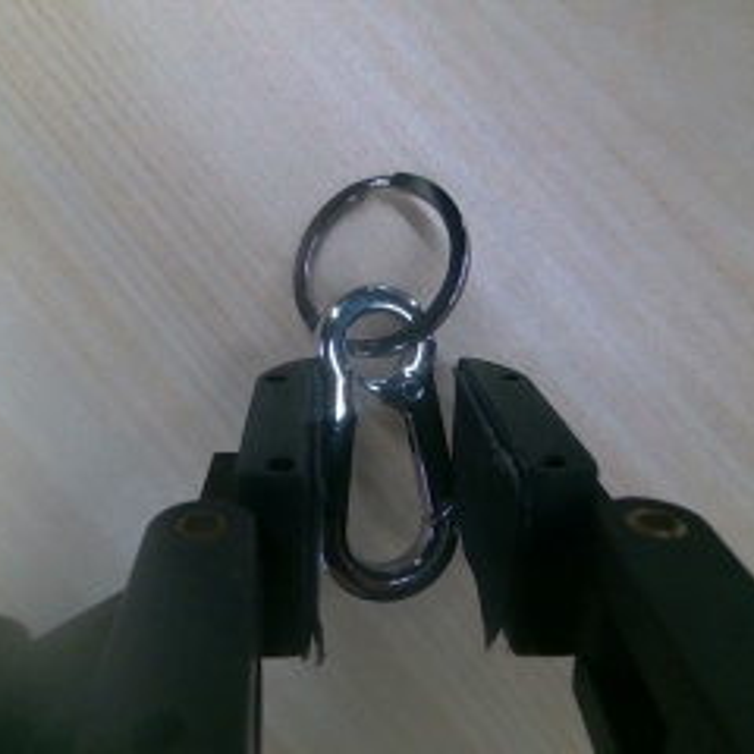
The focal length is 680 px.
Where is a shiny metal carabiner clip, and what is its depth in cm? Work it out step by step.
Position in the image: (384, 582)
Opposite edges: (385, 287), (390, 598)
Size in pixels = √((390 − 385)² + (598 − 287)²) = 311 px
Real size ≈ 4.4 cm
Depth = focal length × real size / size in pixels = 680 × 4.4 / 311 = 9.6 cm
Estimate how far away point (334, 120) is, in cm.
11.4
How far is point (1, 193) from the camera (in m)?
0.12
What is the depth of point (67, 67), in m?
0.12
